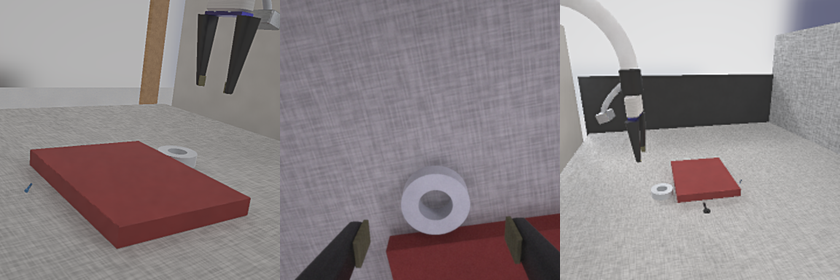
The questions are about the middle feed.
gripper pushed 30 cm where it points... still short of the roll of tape at pixel x=435, y=216? Answer: no
Does the ray from the fingers go within 3 cm of the roll of tape at pixel x=435, y=216? Answer: no
